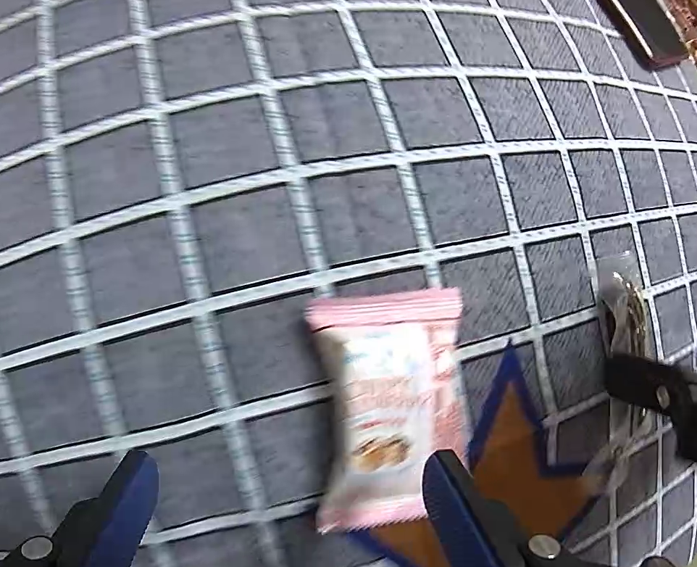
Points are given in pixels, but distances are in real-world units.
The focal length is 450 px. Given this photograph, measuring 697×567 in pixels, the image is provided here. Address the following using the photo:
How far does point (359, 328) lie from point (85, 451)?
0.113 m

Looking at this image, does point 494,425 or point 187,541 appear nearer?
point 187,541

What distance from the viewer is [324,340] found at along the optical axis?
15.9 centimetres

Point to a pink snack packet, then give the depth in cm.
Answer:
(391, 407), 15.8 cm

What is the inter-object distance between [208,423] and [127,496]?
0.068 meters

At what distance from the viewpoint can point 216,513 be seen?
0.146 m

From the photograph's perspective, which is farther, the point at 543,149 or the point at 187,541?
the point at 543,149

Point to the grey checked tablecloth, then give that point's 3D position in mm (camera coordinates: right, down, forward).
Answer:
[228, 175], at (-44, -42, 161)

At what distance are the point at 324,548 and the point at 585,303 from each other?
0.532 ft

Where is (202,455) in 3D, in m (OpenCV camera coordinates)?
(-0.053, 0.062, 0.148)

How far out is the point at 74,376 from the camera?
139 millimetres

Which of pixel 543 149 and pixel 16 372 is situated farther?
pixel 543 149

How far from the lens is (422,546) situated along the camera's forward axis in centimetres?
16.4

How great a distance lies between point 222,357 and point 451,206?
10.9 cm

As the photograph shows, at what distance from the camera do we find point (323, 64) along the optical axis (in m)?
0.175

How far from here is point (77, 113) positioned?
148mm

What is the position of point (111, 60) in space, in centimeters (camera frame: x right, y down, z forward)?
(-9.5, -9.9, 15.3)

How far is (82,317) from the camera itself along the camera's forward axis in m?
0.142

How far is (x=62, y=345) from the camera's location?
139 millimetres
